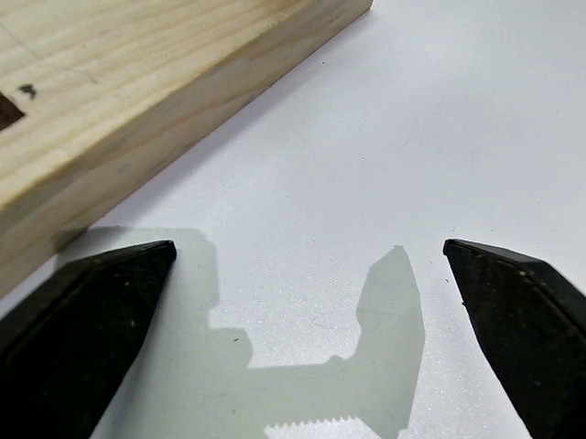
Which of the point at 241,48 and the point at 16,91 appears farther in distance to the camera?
the point at 241,48

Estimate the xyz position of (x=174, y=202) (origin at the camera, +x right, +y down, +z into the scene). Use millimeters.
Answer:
(-49, -12, 107)

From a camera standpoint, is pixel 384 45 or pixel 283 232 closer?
pixel 283 232

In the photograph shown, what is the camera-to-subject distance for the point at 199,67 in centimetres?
9.2

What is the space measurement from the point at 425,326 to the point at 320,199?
62 mm

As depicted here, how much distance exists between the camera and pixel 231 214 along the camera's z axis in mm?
109

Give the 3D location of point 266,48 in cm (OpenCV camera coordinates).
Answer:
(-1.4, -7.5, 11.3)

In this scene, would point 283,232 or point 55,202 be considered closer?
point 55,202

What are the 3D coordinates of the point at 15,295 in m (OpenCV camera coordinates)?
(-0.090, 0.020, 0.086)

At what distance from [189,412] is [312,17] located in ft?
0.529

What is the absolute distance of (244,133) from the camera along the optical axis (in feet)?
0.403

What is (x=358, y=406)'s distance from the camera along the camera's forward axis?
0.297 ft

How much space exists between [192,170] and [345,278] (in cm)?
7.5

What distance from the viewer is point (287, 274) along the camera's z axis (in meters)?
0.103

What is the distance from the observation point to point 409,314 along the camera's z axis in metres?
0.103

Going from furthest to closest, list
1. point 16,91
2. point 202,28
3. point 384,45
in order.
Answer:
point 384,45 → point 202,28 → point 16,91

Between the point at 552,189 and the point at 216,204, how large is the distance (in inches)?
6.25

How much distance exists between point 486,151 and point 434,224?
0.177 feet

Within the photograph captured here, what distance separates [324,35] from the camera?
144 millimetres

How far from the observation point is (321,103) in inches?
5.35

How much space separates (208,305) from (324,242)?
4.8cm

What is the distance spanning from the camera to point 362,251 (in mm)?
110

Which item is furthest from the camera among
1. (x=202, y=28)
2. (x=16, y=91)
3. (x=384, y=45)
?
(x=384, y=45)
